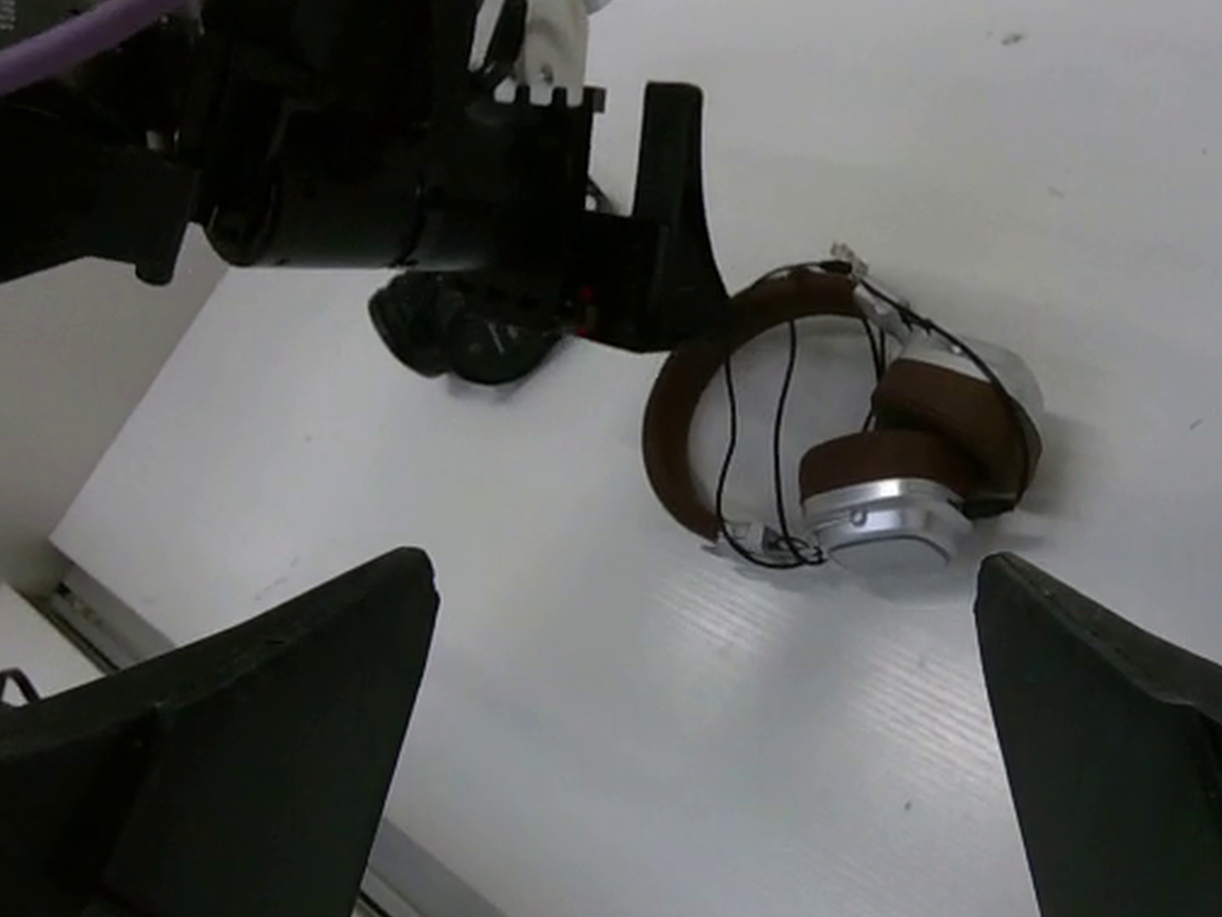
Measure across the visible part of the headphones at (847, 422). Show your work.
Actual span ≈ 14.6 cm
Opposite edges: (759, 564), (916, 314)
Span in the image = sqrt((916 - 759)^2 + (564 - 314)^2) = 295 px
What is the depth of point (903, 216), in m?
0.532
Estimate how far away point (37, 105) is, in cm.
22.3
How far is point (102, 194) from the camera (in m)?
0.241
